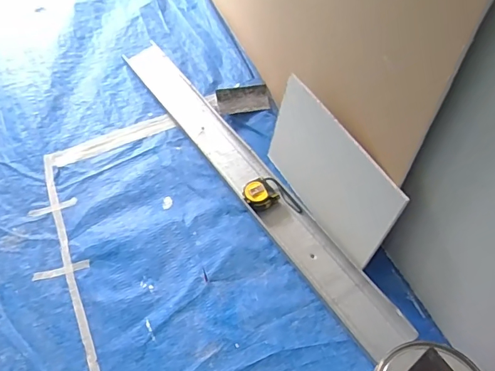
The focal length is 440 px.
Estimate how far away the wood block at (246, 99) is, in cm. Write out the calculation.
Endpoints: (216, 103), (270, 96)
Actual size ≈ 14.2 cm
Apparent size = sqrt((270 - 216)^2 + (103 - 96)^2) = 54 px
Distance = focal length * actual size / apparent size = 440 * 14.2 / 54 = 115.7 cm
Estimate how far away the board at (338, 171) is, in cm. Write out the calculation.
Endpoints: (292, 75), (363, 268)
Actual size ≈ 42.6 cm
Apparent size = sqrt((363 - 292)^2 + (268 - 75)^2) = 206 px
Distance = focal length * actual size / apparent size = 440 * 42.6 / 206 = 91.0 cm
